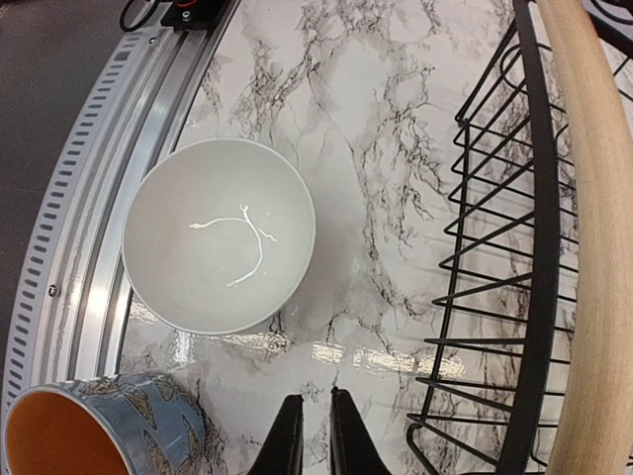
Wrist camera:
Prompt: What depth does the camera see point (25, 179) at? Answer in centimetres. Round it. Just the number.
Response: 26

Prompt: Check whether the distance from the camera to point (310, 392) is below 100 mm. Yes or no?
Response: no

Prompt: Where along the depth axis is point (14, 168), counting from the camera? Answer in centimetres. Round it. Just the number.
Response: 26

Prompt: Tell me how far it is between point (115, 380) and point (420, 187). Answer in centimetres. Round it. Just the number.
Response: 26

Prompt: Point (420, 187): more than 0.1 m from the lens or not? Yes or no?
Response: yes

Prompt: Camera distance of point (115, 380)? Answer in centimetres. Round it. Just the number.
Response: 16

